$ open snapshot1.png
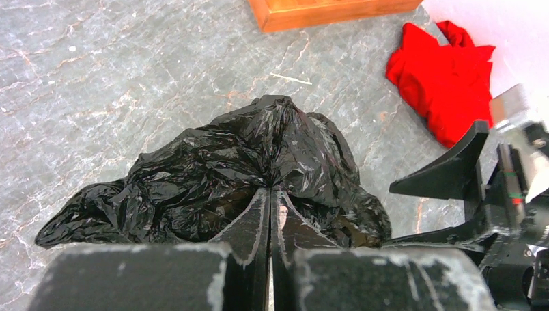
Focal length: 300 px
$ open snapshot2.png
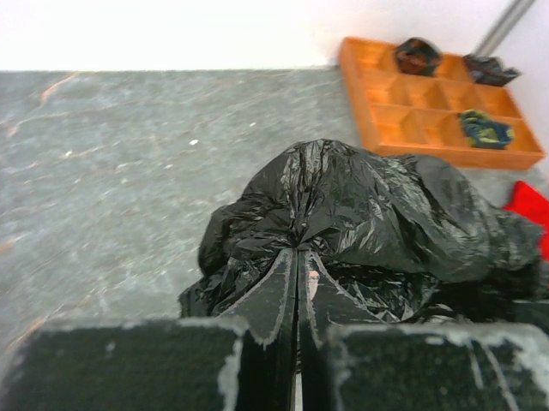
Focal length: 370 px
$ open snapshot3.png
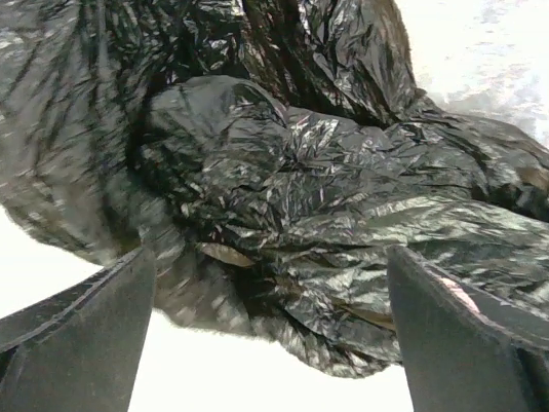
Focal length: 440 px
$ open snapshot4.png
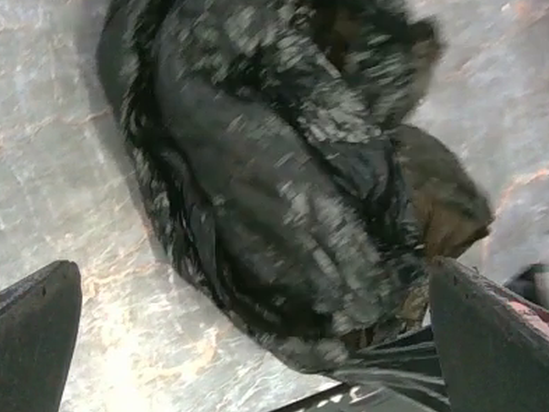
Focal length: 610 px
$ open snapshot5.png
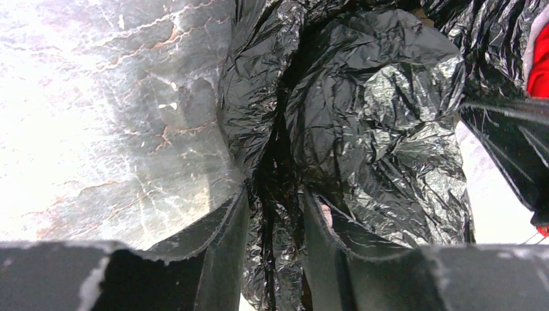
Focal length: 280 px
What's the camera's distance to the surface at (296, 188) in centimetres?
13.9 cm
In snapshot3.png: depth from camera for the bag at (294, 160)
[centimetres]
21.2 cm
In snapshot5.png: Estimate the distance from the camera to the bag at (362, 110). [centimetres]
12.9 cm
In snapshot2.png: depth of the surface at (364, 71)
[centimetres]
64.5 cm
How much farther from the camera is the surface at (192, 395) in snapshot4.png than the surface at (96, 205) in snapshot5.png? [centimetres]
22.8 cm
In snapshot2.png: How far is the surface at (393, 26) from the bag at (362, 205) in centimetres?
65.4 cm
